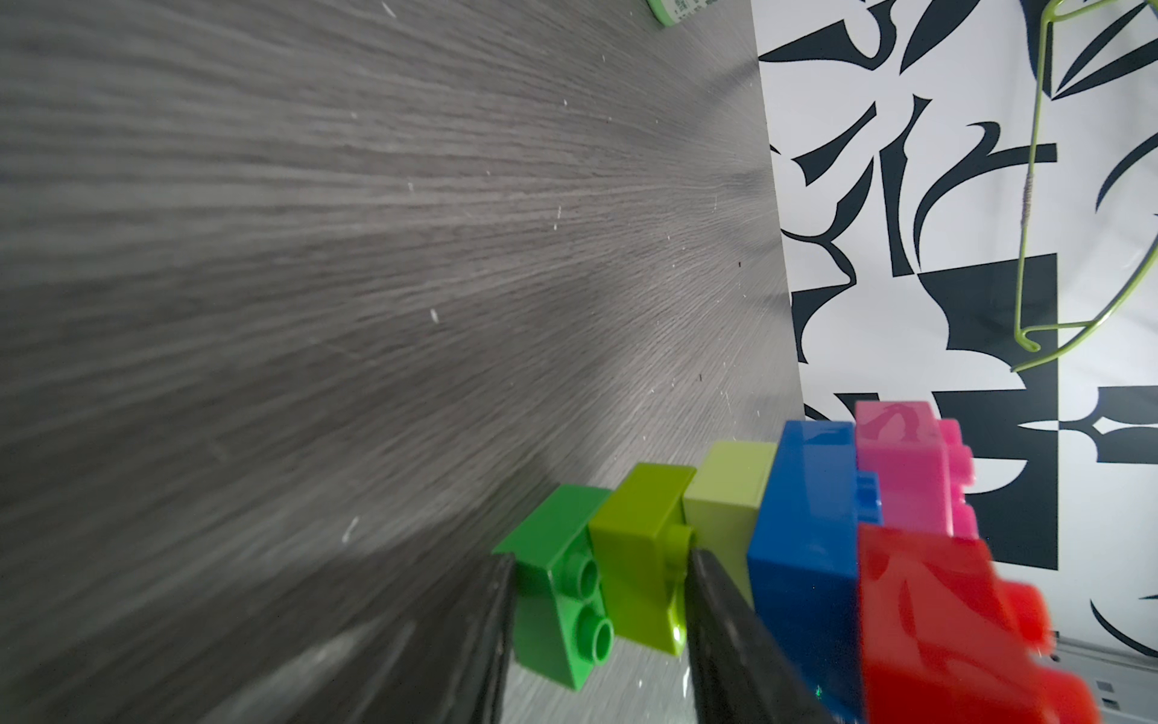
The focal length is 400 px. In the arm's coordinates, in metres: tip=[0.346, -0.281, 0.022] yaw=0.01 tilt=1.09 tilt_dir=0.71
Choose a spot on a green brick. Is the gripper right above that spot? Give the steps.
Green brick: at (559, 595)
Where the gripper would land: (586, 578)
Offset right in the picture ≈ -0.018 m
Offset up in the picture ≈ 0.004 m
Picture right, in the arm's axes = (cos(yaw), sin(yaw)) = (cos(0.01), sin(0.01)) = (1.000, 0.010)
Picture up, in the arm's axes = (-sin(yaw), cos(yaw)) = (-0.010, 1.000)
Move = offset right × picture right + offset up × picture up = -0.018 × (1.000, 0.010) + 0.004 × (-0.010, 1.000) = (-0.018, 0.004) m
Target = tip + move = (0.346, -0.281) + (-0.018, 0.004) = (0.328, -0.277) m
Length of the move = √((-0.018)² + 0.004²) = 0.018 m
Lined up (within 0.02 m)? 0.018 < 0.02, so yes
